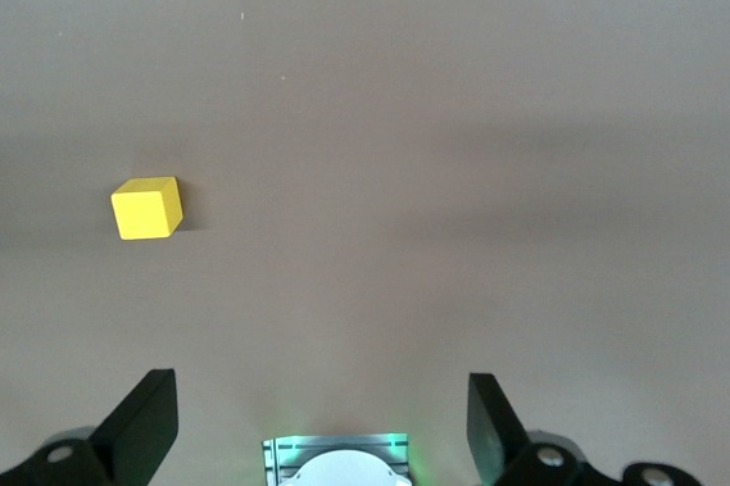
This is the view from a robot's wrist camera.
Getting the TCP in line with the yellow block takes 189mm to the left and 25mm up.
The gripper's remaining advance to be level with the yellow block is 315mm.
